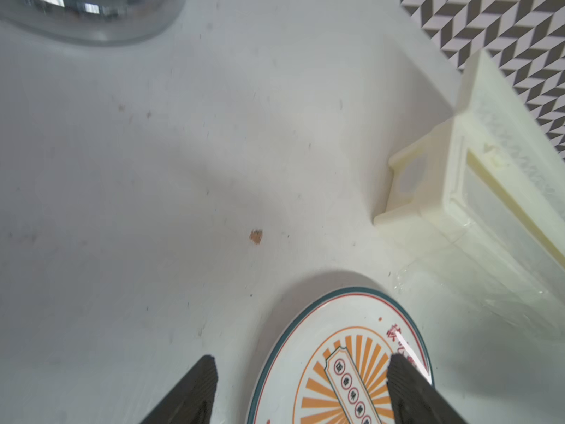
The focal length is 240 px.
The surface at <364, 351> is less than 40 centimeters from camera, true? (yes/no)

yes

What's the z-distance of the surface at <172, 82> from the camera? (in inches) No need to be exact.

7

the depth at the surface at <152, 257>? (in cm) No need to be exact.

16

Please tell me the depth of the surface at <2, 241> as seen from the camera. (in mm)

125

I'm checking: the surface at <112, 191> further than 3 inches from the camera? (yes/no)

yes

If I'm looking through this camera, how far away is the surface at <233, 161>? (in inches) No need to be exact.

8

